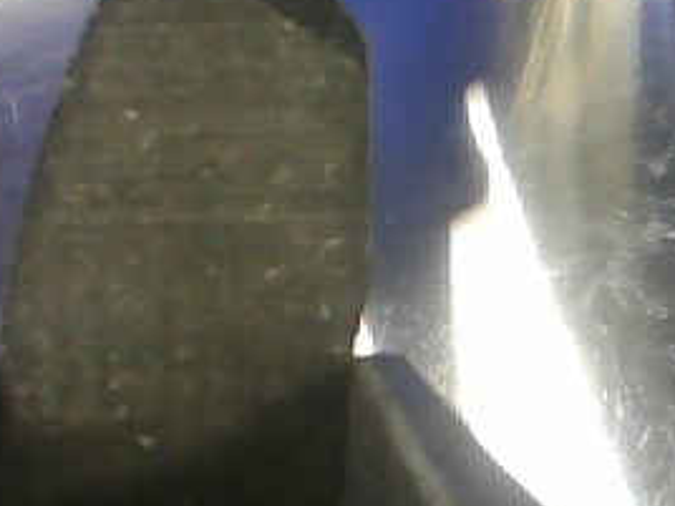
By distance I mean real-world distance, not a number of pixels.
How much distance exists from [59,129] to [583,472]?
0.338 meters

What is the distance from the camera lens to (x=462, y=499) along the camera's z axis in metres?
0.091

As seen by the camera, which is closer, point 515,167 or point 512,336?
point 512,336

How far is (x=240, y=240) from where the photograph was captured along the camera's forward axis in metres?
0.112

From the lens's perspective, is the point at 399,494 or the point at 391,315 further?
the point at 391,315

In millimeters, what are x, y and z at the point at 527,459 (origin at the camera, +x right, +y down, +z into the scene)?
(60, 66, 422)

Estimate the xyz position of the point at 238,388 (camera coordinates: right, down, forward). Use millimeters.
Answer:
(-9, 12, 113)

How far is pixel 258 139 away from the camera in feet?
0.370

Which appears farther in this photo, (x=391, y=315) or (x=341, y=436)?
(x=391, y=315)

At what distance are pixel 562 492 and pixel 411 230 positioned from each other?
0.386ft

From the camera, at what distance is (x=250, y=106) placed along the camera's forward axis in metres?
0.113

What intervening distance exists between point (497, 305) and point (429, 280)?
26 mm

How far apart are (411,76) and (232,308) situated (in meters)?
0.457

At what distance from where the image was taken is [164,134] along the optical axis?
0.365 ft

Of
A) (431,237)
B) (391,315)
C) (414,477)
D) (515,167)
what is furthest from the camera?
(515,167)

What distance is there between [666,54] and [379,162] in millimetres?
173

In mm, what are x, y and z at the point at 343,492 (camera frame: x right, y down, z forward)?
(0, 22, 116)

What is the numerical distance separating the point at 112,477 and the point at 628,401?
0.356 metres

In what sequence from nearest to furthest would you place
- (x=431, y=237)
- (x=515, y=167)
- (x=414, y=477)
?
(x=414, y=477) < (x=431, y=237) < (x=515, y=167)

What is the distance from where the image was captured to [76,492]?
0.365 feet

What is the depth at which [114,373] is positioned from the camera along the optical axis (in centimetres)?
11.0

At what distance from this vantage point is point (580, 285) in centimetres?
48.2

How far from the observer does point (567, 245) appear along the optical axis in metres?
0.496
